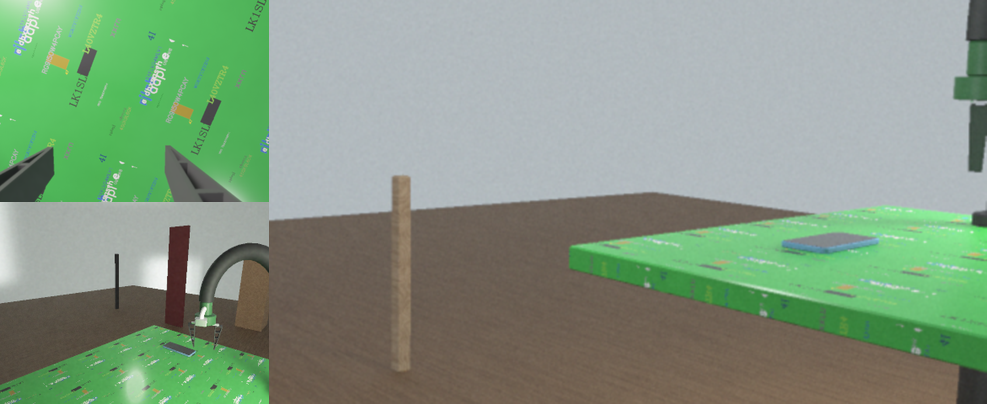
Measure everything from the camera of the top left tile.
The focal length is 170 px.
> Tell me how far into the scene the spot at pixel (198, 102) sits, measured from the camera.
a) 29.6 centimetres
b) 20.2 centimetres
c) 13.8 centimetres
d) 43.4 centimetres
b) 20.2 centimetres
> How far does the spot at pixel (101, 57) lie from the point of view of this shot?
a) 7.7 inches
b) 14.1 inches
a) 7.7 inches
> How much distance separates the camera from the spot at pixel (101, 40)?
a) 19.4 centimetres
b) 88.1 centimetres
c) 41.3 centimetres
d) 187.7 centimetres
a) 19.4 centimetres
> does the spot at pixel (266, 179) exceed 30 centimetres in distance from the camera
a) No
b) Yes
a) No
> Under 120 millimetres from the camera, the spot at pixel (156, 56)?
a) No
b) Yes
a) No
